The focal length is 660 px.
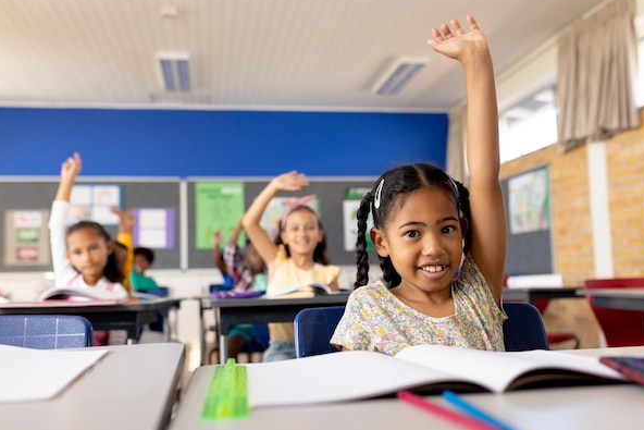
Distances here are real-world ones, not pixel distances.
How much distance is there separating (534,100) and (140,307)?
4597 mm

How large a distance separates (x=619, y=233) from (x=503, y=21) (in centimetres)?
177

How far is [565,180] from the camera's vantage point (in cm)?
526

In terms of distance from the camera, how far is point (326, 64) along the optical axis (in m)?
5.84

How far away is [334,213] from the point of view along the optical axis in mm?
7102

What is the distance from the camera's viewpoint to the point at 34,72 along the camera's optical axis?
19.1ft

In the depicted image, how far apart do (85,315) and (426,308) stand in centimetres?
136

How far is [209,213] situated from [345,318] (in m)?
5.78

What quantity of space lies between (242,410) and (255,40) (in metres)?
5.01

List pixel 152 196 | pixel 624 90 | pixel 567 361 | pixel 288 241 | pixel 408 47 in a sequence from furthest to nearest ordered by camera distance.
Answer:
pixel 152 196, pixel 408 47, pixel 624 90, pixel 288 241, pixel 567 361

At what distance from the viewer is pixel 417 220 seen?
125 centimetres

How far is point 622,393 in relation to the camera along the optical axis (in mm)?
558

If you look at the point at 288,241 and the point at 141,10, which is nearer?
the point at 288,241

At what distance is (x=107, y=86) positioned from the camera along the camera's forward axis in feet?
20.7

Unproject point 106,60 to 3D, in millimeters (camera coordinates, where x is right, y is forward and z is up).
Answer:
(-1847, 5594, 1321)

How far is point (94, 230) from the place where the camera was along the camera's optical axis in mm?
3016

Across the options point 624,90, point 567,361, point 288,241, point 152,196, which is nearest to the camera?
point 567,361

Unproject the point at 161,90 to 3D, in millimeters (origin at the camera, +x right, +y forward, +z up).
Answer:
(-1586, 6466, 1226)

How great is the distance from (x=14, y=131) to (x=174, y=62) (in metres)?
2.19

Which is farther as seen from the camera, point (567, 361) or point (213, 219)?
point (213, 219)

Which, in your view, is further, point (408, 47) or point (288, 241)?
point (408, 47)

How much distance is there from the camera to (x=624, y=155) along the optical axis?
4.48 m

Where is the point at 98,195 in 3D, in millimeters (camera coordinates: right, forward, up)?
(-2293, 6714, 201)
